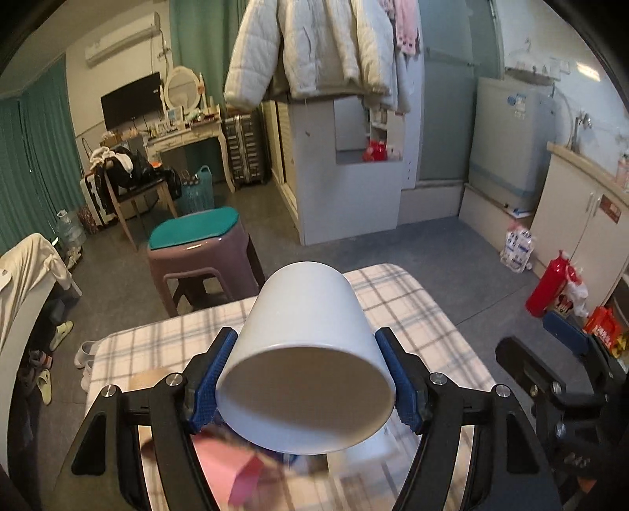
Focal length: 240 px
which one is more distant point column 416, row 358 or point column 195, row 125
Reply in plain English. Of point column 416, row 358 and point column 195, row 125, the one farther from the camera is point column 195, row 125.
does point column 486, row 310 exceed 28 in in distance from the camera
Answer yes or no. Yes.
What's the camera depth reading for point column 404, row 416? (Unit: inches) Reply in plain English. Along the camera's viewing axis, point column 404, row 416 is 2.7 in out.
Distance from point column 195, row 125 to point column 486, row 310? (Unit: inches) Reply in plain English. From point column 486, row 310 to point column 195, row 125 it is 96.3 in.
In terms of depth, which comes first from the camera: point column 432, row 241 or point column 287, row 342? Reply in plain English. Out of point column 432, row 241 and point column 287, row 342, closest to the camera is point column 287, row 342.
